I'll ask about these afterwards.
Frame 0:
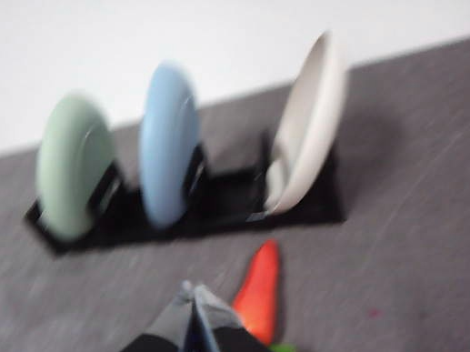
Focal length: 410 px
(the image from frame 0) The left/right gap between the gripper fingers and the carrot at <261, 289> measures 6 centimetres right.
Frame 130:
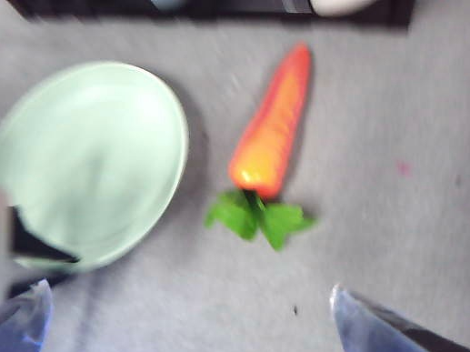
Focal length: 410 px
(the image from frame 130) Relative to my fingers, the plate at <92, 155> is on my left.
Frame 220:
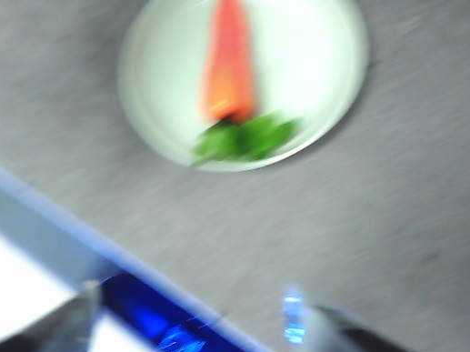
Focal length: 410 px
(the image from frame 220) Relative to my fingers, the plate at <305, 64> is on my right.
